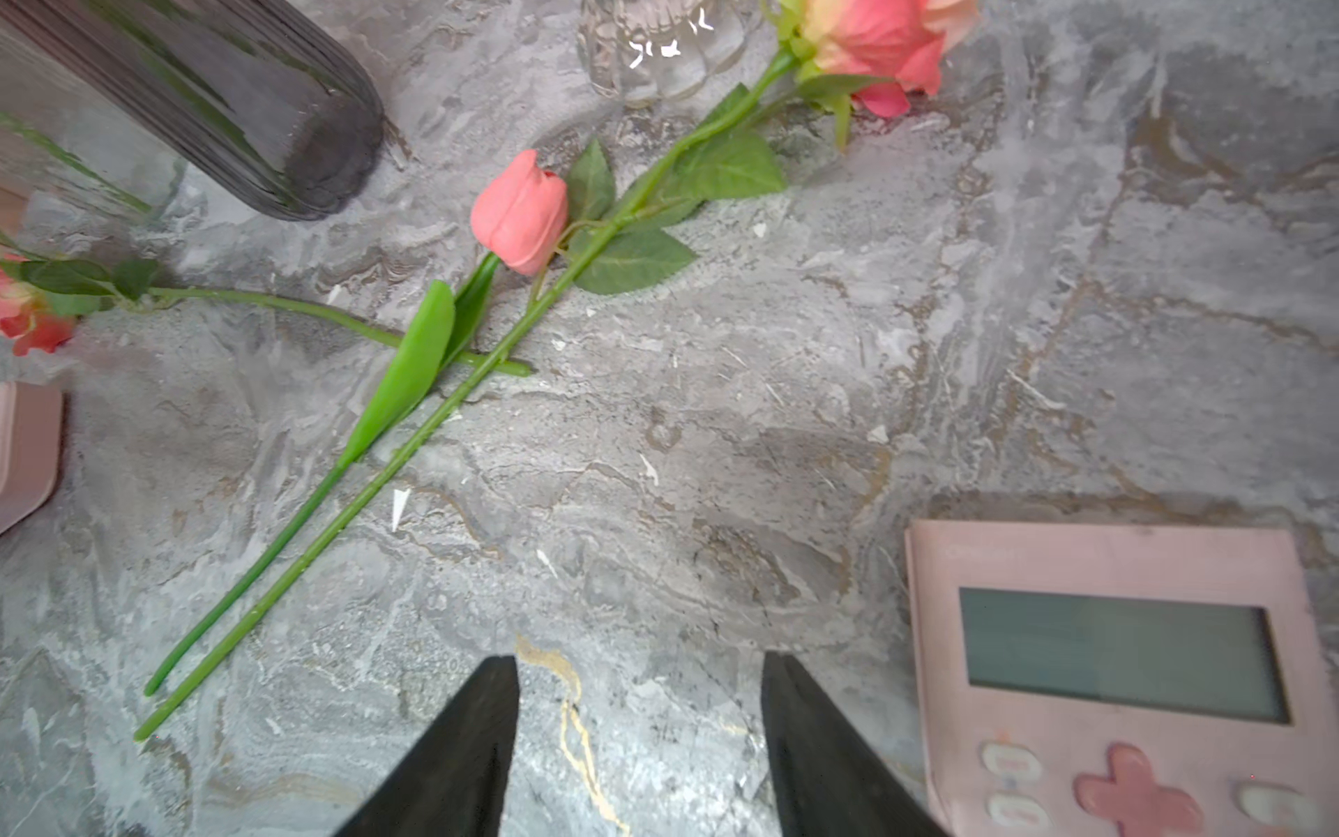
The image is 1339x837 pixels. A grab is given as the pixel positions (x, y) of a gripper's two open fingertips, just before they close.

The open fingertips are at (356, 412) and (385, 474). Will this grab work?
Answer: Yes

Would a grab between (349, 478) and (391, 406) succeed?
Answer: No

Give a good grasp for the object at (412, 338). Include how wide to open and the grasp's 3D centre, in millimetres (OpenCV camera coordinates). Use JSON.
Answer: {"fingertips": [[359, 405], [383, 480]], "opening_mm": 43, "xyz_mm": [-136, 13, 234]}

